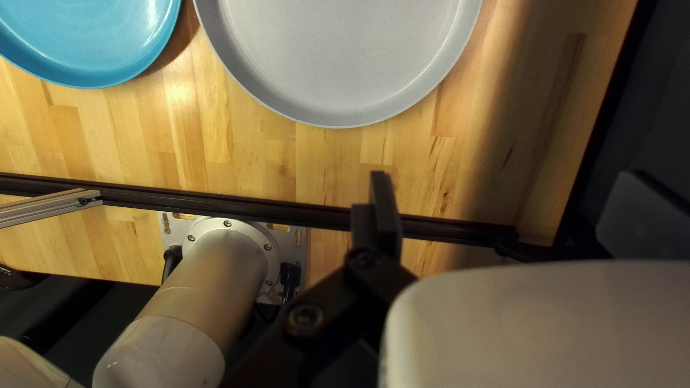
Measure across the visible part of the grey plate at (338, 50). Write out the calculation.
Actual span ≈ 21.4 cm
Edges: (223, 64), (454, 64)
Span in pixels = 454 - 223 = 231 px
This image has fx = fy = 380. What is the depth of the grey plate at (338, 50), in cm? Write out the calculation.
Distance = focal length * actual span / span in pixels = 380 * 21.4 / 231 = 35.2 cm
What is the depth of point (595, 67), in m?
0.347
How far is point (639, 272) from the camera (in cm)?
7.7
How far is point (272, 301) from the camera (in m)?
0.504
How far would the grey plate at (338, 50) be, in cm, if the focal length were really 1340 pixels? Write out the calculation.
Distance = focal length * actual span / span in pixels = 1340 * 21.4 / 231 = 124.1 cm
